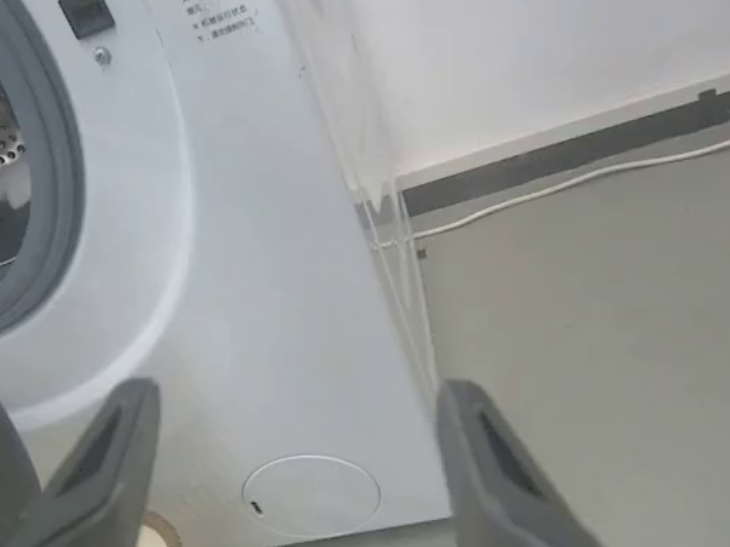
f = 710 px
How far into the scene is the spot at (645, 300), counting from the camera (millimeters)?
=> 775 millimetres
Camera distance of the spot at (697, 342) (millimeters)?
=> 709 millimetres
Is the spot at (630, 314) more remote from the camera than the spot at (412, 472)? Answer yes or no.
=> Yes
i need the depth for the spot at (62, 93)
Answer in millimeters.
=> 386 millimetres
